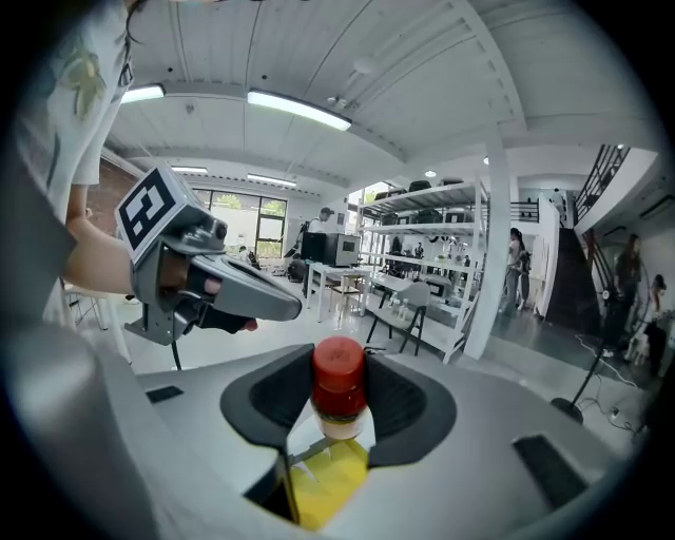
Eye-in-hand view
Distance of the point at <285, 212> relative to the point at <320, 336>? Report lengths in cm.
476.5 cm.
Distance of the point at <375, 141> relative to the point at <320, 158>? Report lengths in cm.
140.4 cm.
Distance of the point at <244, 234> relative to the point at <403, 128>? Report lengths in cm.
517.9 cm.
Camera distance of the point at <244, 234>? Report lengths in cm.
482.8 cm.
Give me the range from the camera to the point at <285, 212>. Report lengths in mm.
5342 mm.
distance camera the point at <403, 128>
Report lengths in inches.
69.3 in.
